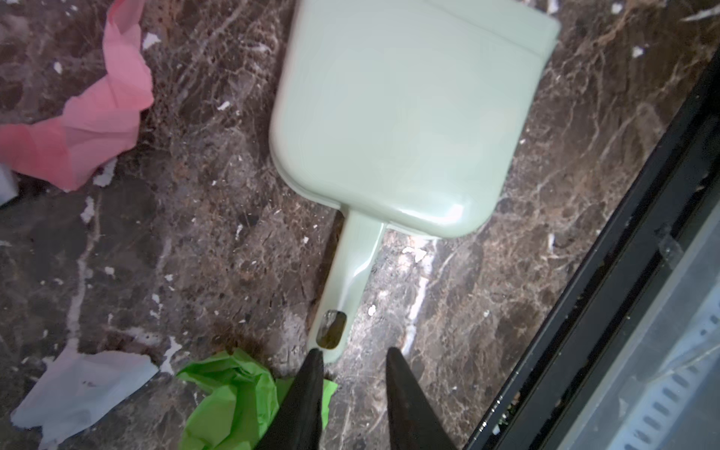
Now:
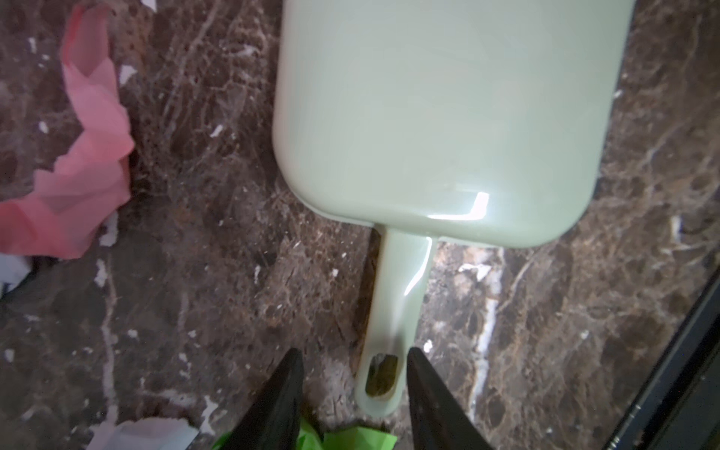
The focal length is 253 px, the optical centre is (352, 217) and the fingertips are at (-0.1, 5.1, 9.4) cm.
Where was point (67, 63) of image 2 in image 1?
[111, 21]
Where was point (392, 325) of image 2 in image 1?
[344, 289]
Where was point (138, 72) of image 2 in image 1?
[162, 42]
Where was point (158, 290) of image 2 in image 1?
[143, 233]
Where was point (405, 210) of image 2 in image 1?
[366, 195]
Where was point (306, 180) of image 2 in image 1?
[292, 159]
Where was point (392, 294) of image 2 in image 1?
[347, 264]
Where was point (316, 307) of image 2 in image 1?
[286, 267]
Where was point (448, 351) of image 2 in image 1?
[387, 316]
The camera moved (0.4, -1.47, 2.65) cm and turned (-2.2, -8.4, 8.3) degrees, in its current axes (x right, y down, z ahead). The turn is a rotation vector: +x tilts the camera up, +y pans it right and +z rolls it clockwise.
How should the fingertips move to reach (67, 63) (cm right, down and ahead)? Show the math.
In image 1: (111, 21)
Lens distortion: small
Without the rotation = (111, 21) rotated by (2.2, 8.4, -8.3) degrees = (146, 62)
Shift in x = 146 - 67 = 79 px
Pixels from centre = 146 - 352 = -206 px
Depth = (focal length · move right - pixels from centre · move ahead) / shift = (253 · 0.4 - (-206) · 2.65) / 79 = (101.2 - (-545.9)) / 79 = 647.1 / 79 = 8.2 cm
Right of the camera ≈ -9.3 cm
Down from the camera ≈ -4.7 cm
From the fingertips = (right, down, depth) - fingertips = (-9.3, -4.7, 8.2) - (-0.1, 5.1, 9.4) = (-9.2, -9.8, -1.2) cm
Between the fingers? no
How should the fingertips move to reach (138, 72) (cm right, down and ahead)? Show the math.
In image 1: (162, 42)
Lens distortion: small
Without the rotation = (162, 42) rotated by (2.2, 8.4, -8.3) degrees = (190, 70)
Shift in x = 190 - 138 = 52 px
Pixels from centre = 190 - 352 = -162 px
Depth = (focal length · move right - pixels from centre · move ahead) / shift = (253 · 0.4 - (-162) · 2.65) / 52 = (101.2 - (-429.3)) / 52 = 530.5 / 52 = 10.2 cm
Right of the camera ≈ -8.6 cm
Down from the camera ≈ -5.5 cm
From the fingertips = (right, down, depth) - fingertips = (-8.6, -5.5, 10.2) - (-0.1, 5.1, 9.4) = (-8.5, -10.6, 0.8) cm
Between the fingers? no
